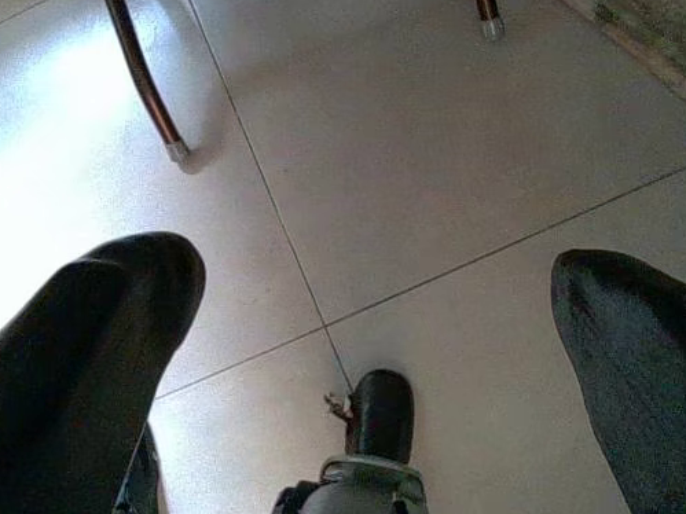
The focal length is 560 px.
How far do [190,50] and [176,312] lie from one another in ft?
2.205

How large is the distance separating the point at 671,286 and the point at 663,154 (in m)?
0.662

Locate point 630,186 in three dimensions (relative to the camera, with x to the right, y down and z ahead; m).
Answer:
(0.330, -0.082, 0.639)

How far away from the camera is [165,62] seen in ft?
2.255

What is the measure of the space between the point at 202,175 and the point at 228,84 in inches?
4.68

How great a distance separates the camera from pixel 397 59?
66.1 centimetres

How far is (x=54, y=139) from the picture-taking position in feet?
2.311

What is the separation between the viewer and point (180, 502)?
2.120 ft

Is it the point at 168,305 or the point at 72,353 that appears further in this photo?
the point at 168,305

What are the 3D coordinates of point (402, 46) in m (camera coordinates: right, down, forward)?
(0.072, -0.257, 0.662)

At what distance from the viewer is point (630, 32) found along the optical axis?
0.650 metres

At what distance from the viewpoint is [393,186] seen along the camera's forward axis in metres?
0.650

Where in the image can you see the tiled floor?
[345,147]

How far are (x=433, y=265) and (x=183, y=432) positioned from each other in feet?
1.141

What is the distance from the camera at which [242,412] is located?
0.649m

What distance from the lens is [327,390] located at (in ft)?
2.109

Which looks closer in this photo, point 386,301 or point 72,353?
point 72,353
